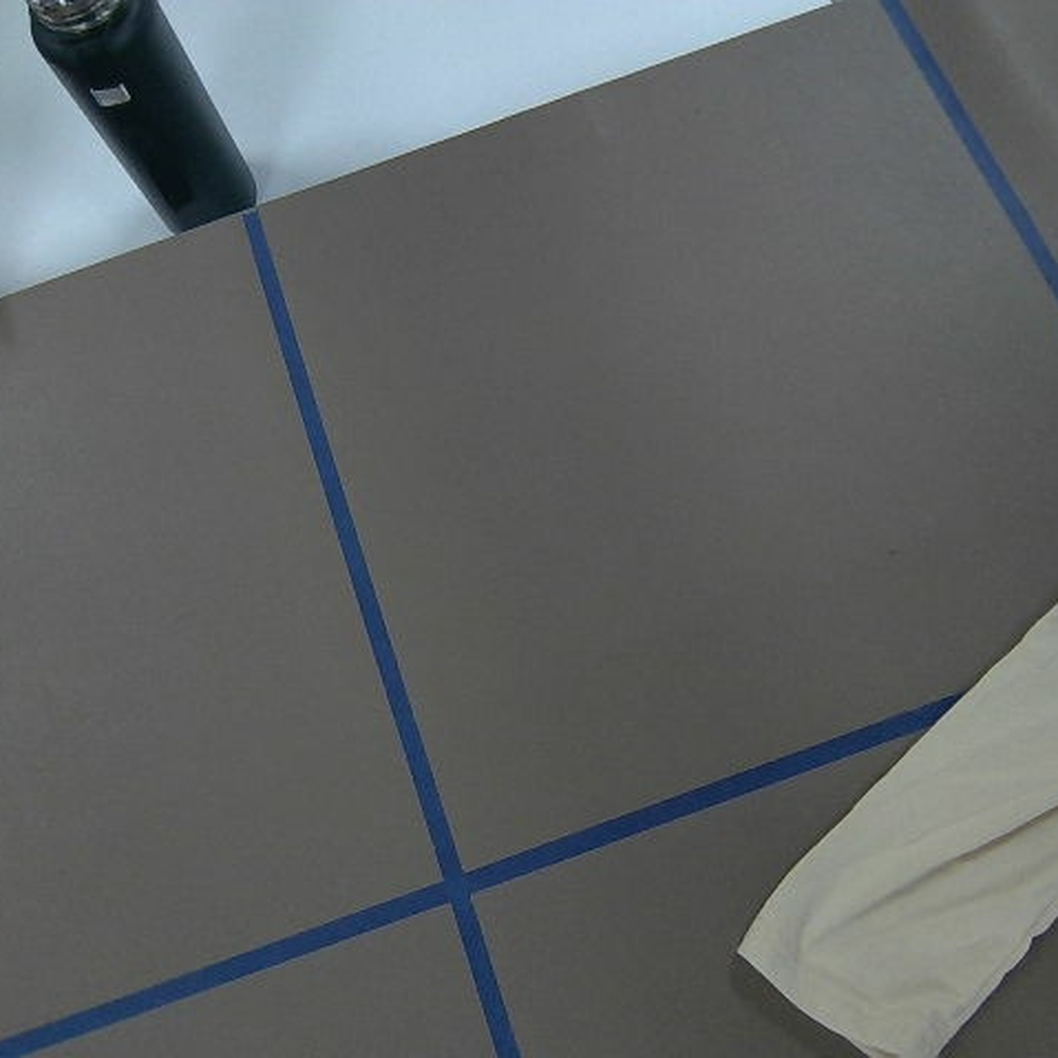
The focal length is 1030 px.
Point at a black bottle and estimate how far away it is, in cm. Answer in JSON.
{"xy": [113, 51], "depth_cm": 55.1}
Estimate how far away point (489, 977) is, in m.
0.473
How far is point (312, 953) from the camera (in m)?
0.483
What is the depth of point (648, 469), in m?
0.537
